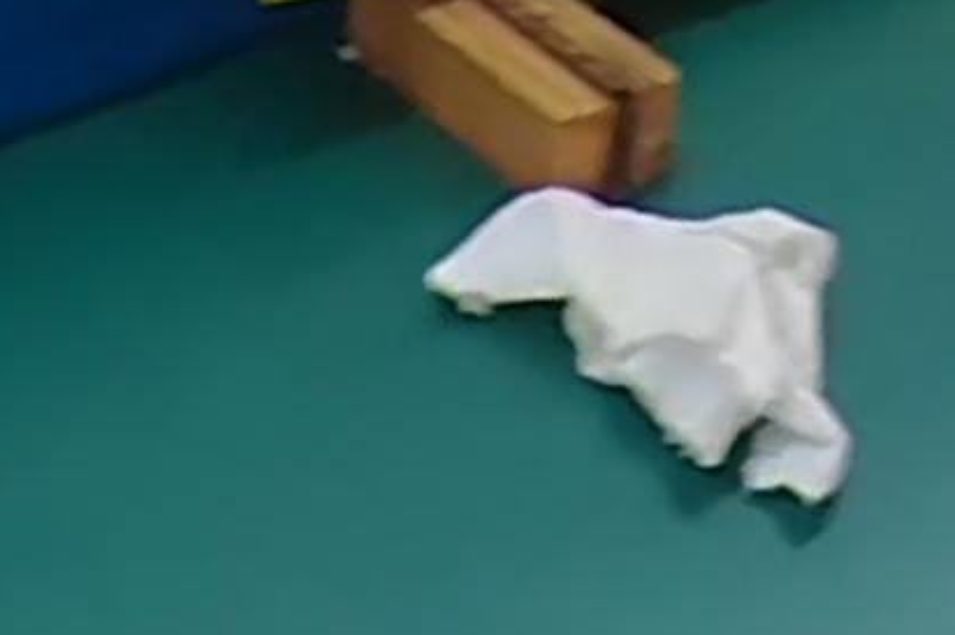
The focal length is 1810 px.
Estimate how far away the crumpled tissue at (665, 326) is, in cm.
39.5
